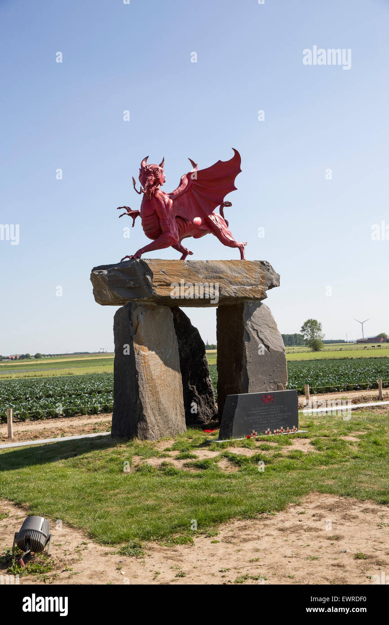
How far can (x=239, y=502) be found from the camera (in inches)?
248

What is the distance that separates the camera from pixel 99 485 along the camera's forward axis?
7.33 m

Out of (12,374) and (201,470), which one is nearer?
(201,470)

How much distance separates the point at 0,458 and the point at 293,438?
5.87 meters

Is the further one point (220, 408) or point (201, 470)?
point (220, 408)

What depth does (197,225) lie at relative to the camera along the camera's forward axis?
1080 centimetres

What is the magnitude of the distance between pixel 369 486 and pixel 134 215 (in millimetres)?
6820

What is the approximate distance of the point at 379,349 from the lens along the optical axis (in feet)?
233

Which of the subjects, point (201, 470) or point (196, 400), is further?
point (196, 400)

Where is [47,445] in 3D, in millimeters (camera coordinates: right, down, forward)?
(-3213, 2909, 10875)

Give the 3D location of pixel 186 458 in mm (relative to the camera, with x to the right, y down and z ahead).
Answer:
(-139, 2431, 8305)

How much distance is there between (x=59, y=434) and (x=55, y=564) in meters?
9.29

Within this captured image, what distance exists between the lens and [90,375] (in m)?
43.3

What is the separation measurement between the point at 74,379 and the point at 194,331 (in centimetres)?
2565

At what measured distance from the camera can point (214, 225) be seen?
36.3 ft

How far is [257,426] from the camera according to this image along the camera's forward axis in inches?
376

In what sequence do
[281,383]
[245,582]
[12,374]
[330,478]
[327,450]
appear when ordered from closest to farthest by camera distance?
[245,582] < [330,478] < [327,450] < [281,383] < [12,374]

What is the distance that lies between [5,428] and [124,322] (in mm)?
8220

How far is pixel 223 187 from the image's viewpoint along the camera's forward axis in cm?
1114

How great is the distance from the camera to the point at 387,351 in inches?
2432

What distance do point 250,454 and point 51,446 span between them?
4.62 metres

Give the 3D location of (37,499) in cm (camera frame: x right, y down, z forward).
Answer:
(-219, 261, 693)

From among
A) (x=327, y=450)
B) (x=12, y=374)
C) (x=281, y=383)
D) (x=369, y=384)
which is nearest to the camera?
(x=327, y=450)
